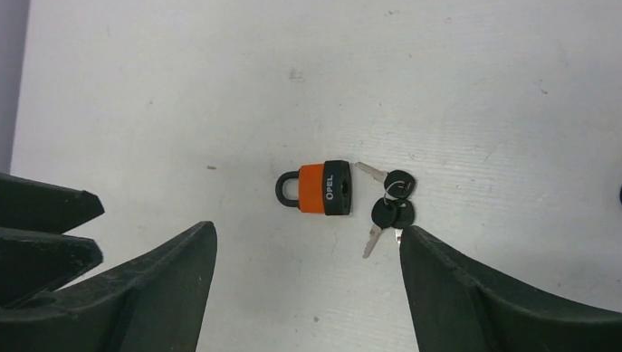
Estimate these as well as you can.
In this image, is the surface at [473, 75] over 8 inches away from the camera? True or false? true
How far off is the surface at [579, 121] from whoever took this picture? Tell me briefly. Its depth is about 10.5 inches.
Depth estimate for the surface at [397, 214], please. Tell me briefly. I'd estimate 12.2 inches.
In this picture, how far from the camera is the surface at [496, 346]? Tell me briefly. That's 2.8 inches.
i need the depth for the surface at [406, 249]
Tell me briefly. Its depth is about 5.5 inches.
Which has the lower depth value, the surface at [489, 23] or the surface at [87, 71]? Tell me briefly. The surface at [489, 23] is closer.
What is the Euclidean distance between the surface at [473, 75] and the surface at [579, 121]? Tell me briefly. 3.1 inches or so.
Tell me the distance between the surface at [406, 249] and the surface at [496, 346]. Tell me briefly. Roughly 2.7 inches in a straight line.
